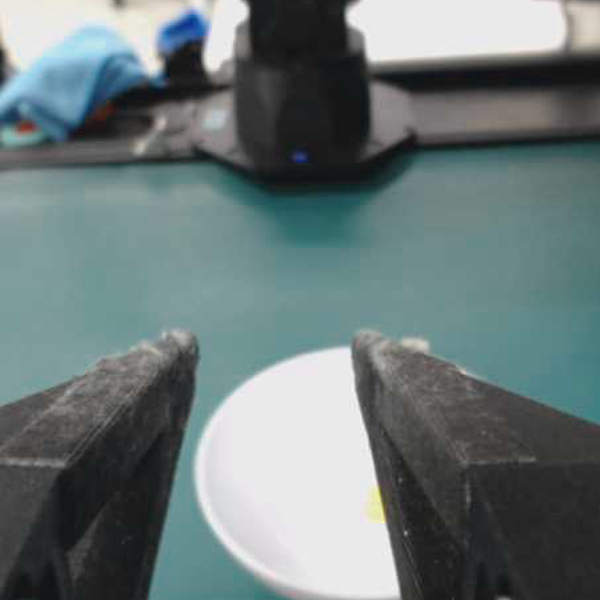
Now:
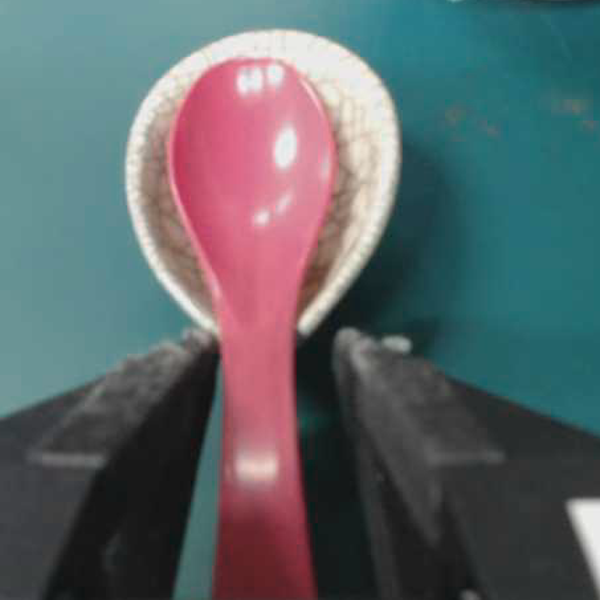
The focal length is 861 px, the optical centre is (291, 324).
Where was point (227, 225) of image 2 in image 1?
out of view
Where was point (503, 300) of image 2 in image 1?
out of view
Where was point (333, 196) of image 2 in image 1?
out of view
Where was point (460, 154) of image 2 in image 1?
out of view
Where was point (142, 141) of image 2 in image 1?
out of view
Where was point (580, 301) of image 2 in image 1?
out of view
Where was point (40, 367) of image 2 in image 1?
out of view
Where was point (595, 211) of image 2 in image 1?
out of view
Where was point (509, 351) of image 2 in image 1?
out of view
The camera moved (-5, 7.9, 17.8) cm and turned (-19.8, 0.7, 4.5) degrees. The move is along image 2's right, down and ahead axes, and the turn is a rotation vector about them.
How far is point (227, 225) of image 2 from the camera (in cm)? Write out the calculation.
Match in image 1: out of view, so can't triangulate
Depth ≈ 19.9 cm
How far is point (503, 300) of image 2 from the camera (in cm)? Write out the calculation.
Match in image 1: out of view, so can't triangulate
Depth ≈ 21.3 cm
